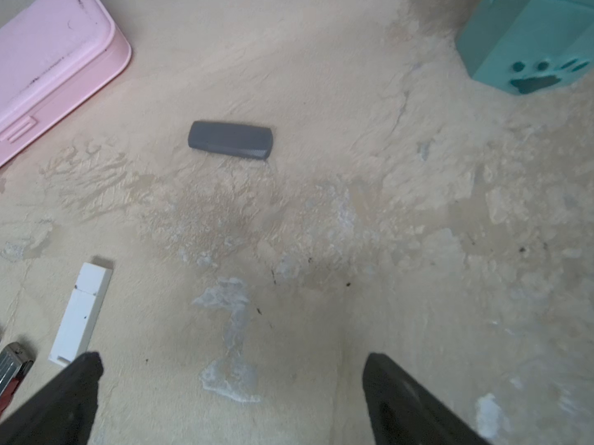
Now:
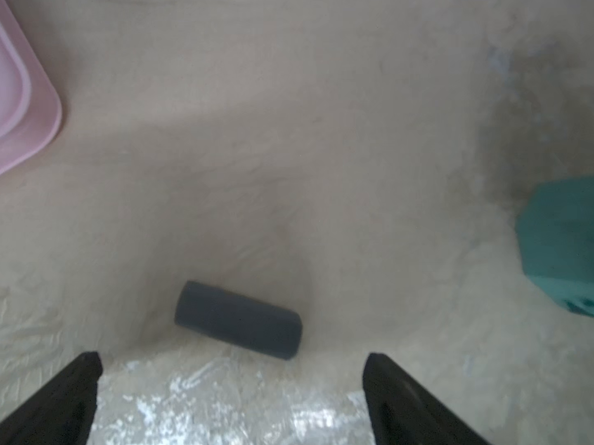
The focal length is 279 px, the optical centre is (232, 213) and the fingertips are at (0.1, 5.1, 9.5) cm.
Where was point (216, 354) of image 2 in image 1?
[217, 167]
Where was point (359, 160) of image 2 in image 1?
[313, 35]
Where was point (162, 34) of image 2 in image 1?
[185, 5]
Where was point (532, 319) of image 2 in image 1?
[486, 109]
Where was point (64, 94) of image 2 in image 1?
[132, 46]
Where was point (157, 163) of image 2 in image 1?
[181, 67]
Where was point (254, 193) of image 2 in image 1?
[240, 70]
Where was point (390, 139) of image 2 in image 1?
[335, 17]
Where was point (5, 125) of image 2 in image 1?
[103, 45]
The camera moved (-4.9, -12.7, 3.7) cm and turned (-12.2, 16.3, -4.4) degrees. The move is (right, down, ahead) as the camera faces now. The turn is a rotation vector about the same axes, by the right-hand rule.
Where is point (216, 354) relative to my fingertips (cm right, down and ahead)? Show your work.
Match in image 1: (217, 167)
Lens distortion: small
Without the rotation = (217, 167) rotated by (12.2, -16.3, 4.4) degrees = (137, 93)
Disparity in y = 93 - 354 = -261 px
Pixels from centre = 93 - 213 = -120 px
Depth = (focal length * move down - pixels from centre * move ahead) / disparity = (279 * (-12.7) - (-120) * 3.7) / (-261) = (-3543.3 - (-444)) / (-261) = -3099.3 / (-261) = 11.9 cm
Right of the camera ≈ -0.7 cm
Down from the camera ≈ 5.6 cm
Offset = (right, down, depth) - fingertips = (-0.7, 5.6, 11.9) - (0.1, 5.1, 9.5) = (-0.8, 0.5, 2.4) cm
Between the fingers? no
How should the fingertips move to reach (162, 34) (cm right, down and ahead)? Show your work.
Match in image 1: (185, 5)
Lens distortion: small, but non-square pixels can throw off triangulation
Depth by eye ≈ 13.4 cm
Right of the camera ≈ -3.3 cm
Down from the camera ≈ -8.0 cm
Offset = (right, down, depth) - fingertips = (-3.3, -8.0, 13.4) - (0.1, 5.1, 9.5) = (-3.4, -13.1, 3.9) cm
Between the fingers? no
